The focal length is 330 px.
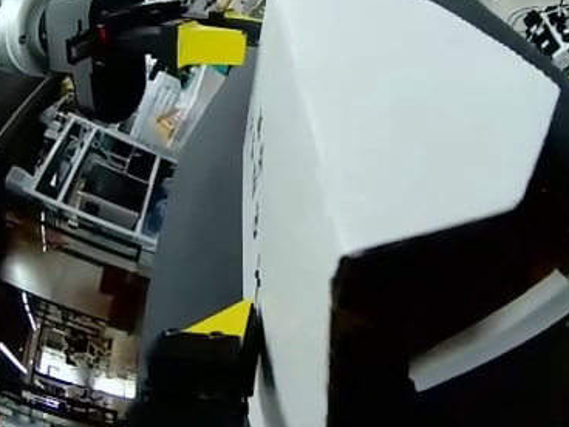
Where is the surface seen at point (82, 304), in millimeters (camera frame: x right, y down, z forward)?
(-3254, 1545, 4446)

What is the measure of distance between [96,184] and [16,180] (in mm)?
931

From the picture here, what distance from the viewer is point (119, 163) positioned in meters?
3.559

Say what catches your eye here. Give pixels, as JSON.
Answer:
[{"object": "lid", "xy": [387, 130]}]

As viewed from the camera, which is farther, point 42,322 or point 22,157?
point 42,322

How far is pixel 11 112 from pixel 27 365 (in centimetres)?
415.4

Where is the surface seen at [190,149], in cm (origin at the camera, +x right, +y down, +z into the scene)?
(-20.3, -13.7, 67.8)

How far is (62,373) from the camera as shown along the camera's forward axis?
4233 mm

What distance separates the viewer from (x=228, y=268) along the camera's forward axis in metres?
0.297

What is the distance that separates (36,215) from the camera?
2.567 metres

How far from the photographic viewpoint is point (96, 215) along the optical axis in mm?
2893

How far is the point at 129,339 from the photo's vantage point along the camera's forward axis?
456.3 centimetres

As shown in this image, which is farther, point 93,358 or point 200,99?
point 93,358

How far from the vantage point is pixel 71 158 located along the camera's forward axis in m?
3.040

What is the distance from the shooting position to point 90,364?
4604 mm

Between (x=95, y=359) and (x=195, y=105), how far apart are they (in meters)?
5.517

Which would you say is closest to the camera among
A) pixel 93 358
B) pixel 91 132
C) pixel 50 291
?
pixel 91 132

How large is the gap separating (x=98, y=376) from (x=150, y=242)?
3623mm
